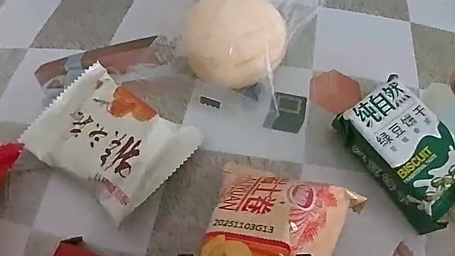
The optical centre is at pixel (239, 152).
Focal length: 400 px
<question>Report x, y, z in cm for the round bun, relative to the camera, with axes x right, y up, z forward.</question>
<answer>(-0.2, 6.5, 19.6)</answer>
